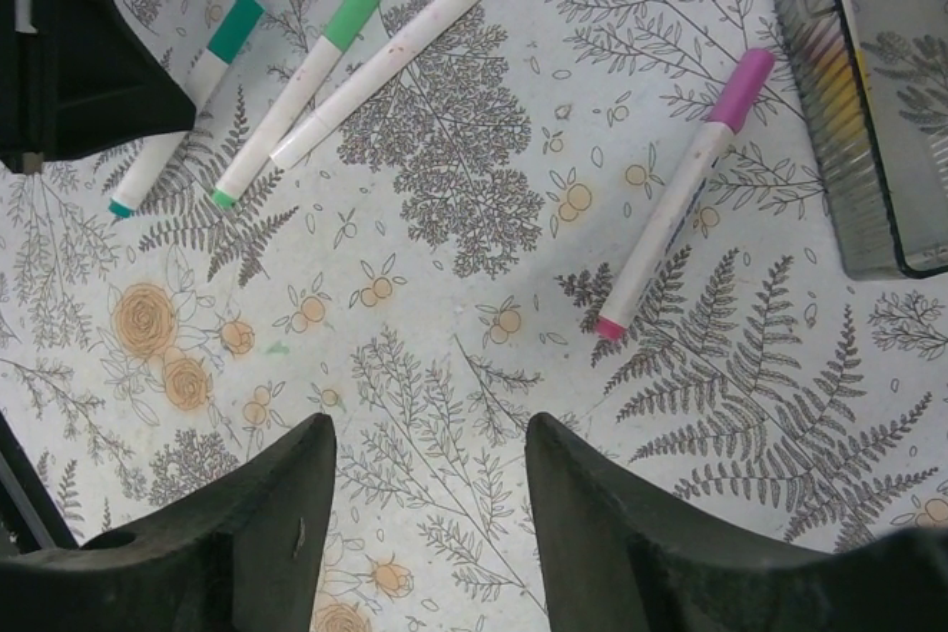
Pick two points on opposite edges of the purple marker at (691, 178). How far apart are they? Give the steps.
True size ≈ 12.4 cm
Endpoints: (602, 336), (764, 51)
Apparent size = √((764 − 602)² + (336 − 51)²) = 328 px
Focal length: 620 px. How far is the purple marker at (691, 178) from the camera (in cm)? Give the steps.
Depth = focal length × true size ÷ apparent size = 620 × 12.4 ÷ 328 = 23.4 cm
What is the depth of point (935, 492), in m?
0.231
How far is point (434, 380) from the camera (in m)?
0.284
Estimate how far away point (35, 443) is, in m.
0.351
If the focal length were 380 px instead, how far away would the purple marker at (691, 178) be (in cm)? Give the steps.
Depth = focal length × true size ÷ apparent size = 380 × 12.4 ÷ 328 = 14.4 cm
